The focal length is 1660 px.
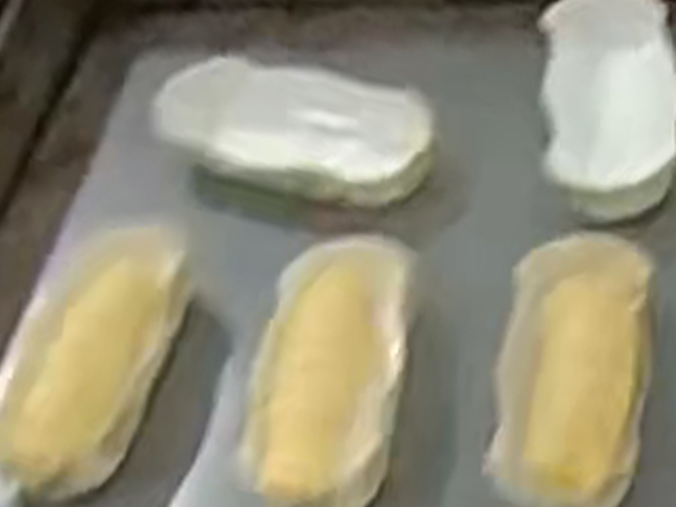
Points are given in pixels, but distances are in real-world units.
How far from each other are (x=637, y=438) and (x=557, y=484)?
3.8 cm

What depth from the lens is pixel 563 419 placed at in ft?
2.203

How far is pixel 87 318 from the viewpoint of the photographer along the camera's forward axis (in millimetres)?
774

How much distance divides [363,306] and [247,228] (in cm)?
10.4

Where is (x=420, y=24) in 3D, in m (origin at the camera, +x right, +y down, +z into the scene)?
(0.045, -0.125, 0.910)

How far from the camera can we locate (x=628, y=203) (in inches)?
30.75

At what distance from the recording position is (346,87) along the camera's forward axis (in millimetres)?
858

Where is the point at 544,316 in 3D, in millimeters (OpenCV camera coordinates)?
(89, 27, 713)

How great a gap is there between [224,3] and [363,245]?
24.0cm

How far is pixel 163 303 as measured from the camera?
0.780m

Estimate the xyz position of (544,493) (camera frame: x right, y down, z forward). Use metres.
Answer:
(0.083, 0.097, 0.664)

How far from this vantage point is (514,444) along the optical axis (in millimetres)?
665

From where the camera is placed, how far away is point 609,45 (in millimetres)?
877

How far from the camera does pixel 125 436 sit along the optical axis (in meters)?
0.722

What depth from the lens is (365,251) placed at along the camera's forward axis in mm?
778
